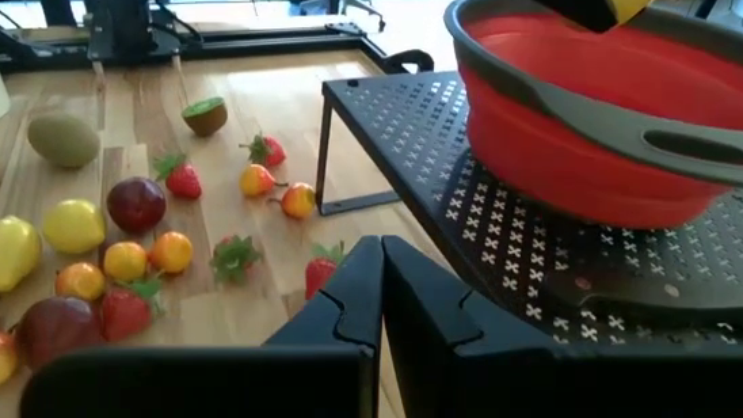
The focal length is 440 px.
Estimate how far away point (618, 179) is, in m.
0.195
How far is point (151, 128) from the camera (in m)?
0.522
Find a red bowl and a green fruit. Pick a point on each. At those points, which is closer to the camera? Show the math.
Red bowl: at (627, 67), depth ≈ 30.7 cm
Green fruit: at (63, 139), depth ≈ 43.1 cm
Comparison: 30.7 < 43.1
Answer: red bowl
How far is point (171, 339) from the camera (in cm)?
30.7
